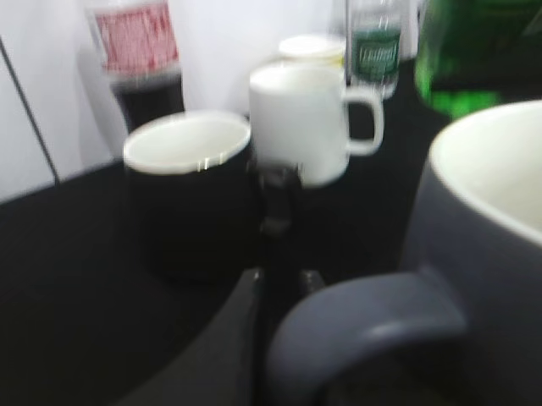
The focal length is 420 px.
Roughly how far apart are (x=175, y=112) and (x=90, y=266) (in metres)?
0.14

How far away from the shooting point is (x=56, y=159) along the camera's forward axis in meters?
0.39

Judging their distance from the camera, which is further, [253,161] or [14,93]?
[14,93]

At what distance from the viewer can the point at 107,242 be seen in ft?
1.02

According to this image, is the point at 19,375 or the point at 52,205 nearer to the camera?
the point at 19,375

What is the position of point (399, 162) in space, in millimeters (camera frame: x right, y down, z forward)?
(113, -23, 369)

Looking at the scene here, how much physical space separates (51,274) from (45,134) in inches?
6.07

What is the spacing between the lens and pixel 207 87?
18.31 inches

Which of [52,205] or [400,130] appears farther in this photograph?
[400,130]

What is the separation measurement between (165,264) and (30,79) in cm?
22.1

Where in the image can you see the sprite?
(479, 58)

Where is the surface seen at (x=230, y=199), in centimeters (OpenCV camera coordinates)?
(-2.4, 0.6, 24.6)

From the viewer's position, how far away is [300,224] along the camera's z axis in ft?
0.86

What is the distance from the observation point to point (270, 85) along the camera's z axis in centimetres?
37.4

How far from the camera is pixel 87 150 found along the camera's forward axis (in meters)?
0.41

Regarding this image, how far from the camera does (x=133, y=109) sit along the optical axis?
0.33m

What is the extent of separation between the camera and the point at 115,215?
1.112ft

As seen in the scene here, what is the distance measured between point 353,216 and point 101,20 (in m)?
0.23
